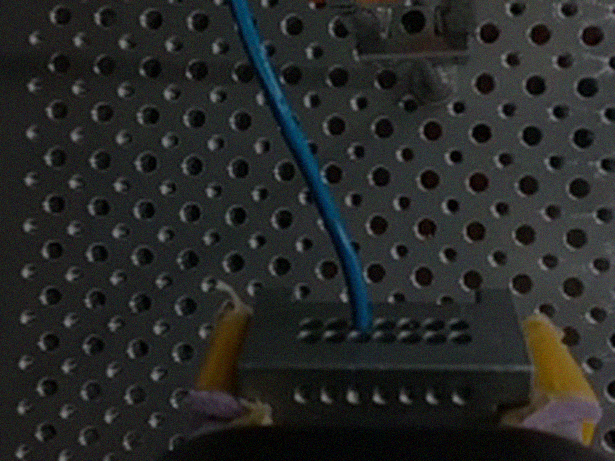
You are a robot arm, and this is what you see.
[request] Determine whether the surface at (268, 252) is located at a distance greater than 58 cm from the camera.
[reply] no
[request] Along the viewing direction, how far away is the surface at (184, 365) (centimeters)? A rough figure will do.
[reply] 35
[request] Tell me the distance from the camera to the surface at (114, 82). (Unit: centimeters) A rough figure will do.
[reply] 35
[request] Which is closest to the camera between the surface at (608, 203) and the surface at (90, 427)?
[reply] surface at (608, 203)
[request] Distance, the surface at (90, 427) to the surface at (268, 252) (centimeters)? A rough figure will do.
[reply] 11
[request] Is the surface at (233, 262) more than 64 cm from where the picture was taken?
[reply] no
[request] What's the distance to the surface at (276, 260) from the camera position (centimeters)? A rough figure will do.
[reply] 34
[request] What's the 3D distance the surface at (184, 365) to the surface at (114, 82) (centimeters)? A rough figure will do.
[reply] 12
